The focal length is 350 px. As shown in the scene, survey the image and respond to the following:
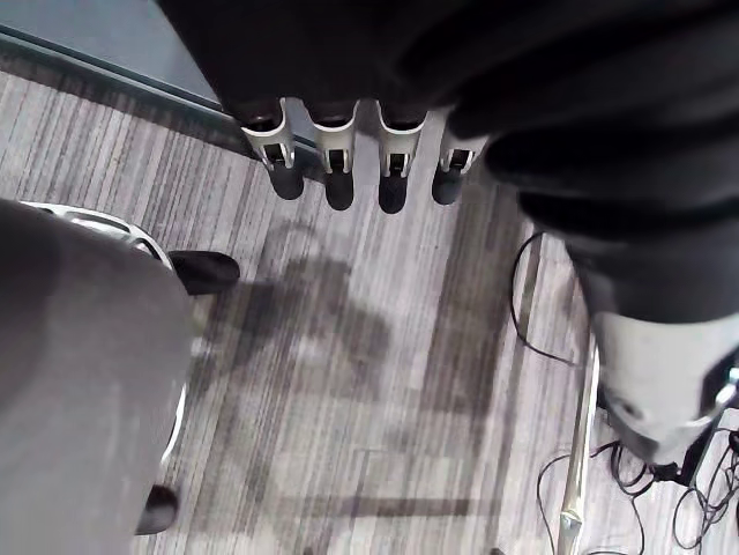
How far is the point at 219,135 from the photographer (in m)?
0.565

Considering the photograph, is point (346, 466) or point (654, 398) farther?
point (346, 466)

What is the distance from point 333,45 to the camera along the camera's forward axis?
6.5 cm

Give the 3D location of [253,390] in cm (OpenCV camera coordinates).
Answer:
(-21.0, 16.7, 58.1)

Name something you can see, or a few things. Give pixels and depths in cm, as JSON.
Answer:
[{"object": "grey floor", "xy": [381, 382], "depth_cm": 66.1}]

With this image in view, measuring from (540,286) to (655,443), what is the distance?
72.6 cm

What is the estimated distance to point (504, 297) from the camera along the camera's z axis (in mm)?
758

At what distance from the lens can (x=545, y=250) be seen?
798mm

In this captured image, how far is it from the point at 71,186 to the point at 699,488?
1577mm

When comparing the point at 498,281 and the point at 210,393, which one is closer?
the point at 210,393

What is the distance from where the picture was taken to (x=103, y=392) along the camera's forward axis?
143 mm

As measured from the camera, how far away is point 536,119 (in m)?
0.062

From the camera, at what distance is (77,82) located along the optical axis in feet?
1.639

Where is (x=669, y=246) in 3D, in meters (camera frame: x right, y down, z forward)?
(0.054, -0.008, 0.067)

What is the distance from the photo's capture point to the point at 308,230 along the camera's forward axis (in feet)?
2.018

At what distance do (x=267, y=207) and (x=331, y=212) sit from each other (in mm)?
110

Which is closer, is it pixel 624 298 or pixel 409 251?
pixel 624 298
